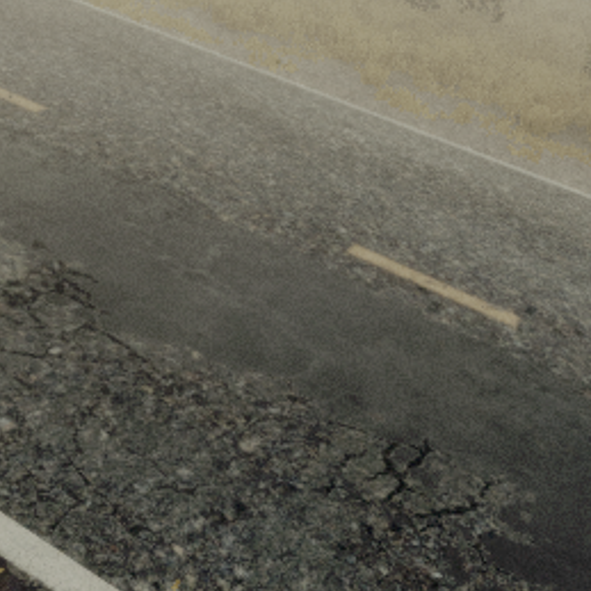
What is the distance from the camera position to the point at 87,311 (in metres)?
4.96

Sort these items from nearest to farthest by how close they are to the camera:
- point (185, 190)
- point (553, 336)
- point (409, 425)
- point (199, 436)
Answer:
point (199, 436) → point (409, 425) → point (553, 336) → point (185, 190)

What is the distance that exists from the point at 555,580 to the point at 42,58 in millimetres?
7659

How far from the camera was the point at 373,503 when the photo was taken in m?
4.05

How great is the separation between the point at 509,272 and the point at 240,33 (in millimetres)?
7361

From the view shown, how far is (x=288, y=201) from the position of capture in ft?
22.1

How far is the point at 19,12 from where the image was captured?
9850 mm

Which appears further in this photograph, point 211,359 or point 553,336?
point 553,336

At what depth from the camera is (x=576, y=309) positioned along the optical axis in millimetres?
6134

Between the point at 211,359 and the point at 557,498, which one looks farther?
the point at 211,359

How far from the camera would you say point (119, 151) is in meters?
6.92

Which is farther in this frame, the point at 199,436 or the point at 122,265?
the point at 122,265

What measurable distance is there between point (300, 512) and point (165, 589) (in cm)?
83

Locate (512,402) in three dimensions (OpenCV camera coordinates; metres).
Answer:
(1.49, 0.74, 4.94)

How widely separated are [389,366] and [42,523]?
2446mm

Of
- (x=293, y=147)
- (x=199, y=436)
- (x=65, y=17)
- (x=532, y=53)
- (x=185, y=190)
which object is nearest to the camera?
(x=199, y=436)

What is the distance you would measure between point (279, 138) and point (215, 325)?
3517 millimetres

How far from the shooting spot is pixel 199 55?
9999 mm

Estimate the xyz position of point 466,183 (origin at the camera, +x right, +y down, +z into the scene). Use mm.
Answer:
(1896, -1227, 8043)

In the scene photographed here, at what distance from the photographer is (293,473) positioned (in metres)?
4.13

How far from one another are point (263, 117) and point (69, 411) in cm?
509

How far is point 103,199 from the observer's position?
6152 mm

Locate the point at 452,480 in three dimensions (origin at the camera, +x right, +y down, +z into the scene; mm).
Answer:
(936, 1098, 4277)
